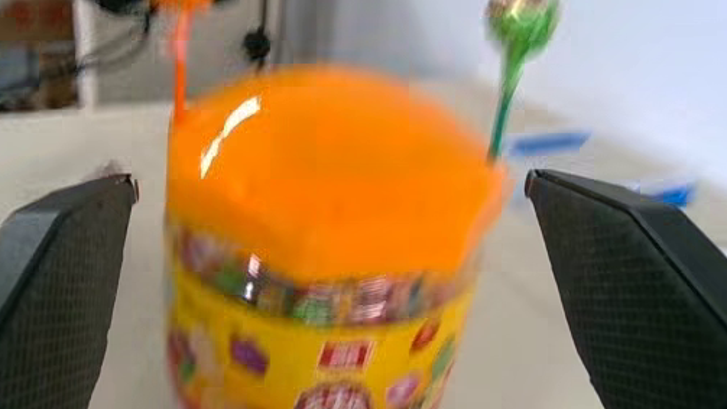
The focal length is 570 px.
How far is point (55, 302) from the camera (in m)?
0.069
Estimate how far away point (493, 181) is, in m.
0.200
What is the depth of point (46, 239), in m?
0.070
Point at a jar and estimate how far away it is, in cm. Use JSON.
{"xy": [334, 203], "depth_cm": 18.5}
